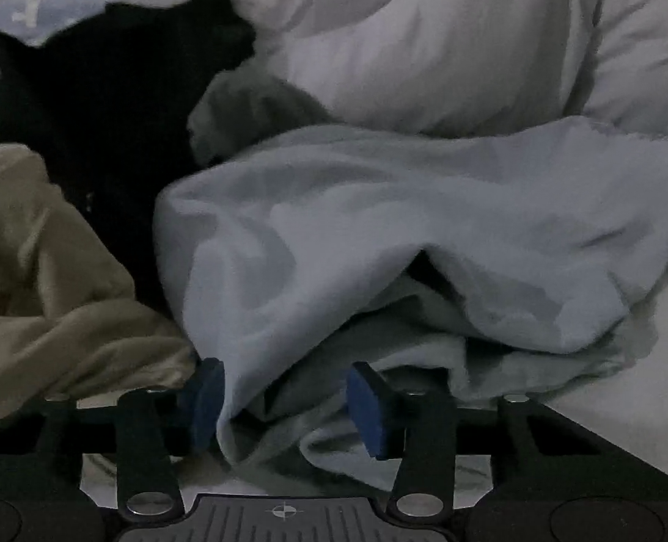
Input: Point to a white pillow. Not visible? Then just say "None".
Output: x=475, y=47
Input: Give the depth of the grey garment at x=255, y=102 relative to the camera. Use inches. Roughly is fine. Not visible? Then just say "None".
Output: roughly 15 inches
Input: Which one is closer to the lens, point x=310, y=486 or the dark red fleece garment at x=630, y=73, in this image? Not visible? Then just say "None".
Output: None
Input: Point to the black garment. Not visible? Then just say "None".
Output: x=108, y=96
